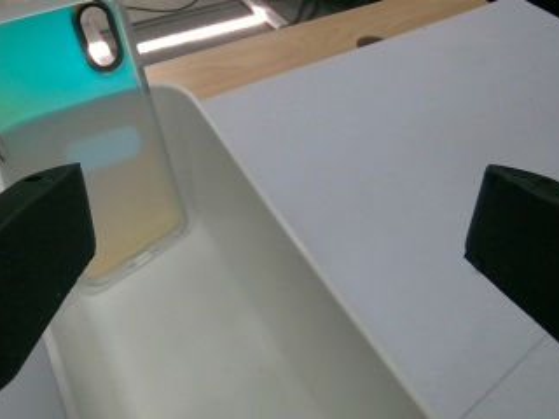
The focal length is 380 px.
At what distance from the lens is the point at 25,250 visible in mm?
64

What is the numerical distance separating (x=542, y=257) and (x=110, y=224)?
0.21m

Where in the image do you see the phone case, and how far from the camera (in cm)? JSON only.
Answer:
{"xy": [81, 138], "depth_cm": 18.1}

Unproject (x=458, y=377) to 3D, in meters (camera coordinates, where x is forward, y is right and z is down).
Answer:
(0.224, 0.103, 0.097)

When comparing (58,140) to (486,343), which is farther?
(486,343)

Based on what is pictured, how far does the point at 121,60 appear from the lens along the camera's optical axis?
0.17 metres

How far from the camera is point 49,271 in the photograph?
0.07m

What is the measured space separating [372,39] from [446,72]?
0.11 metres

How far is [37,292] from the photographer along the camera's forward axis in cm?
6.7

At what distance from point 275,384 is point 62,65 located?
7.38 inches

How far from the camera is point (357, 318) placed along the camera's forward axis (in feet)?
0.45

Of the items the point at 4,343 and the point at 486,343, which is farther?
the point at 486,343

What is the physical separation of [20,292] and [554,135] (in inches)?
17.41

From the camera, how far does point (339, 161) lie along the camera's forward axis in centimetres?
31.7

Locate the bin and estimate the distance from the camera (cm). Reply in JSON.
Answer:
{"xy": [269, 262], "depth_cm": 18.3}

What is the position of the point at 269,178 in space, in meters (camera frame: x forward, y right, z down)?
(0.296, -0.008, -0.024)

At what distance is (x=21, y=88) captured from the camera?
15.2 centimetres

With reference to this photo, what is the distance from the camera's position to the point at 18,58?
0.476 ft

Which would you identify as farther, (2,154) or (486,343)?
(486,343)
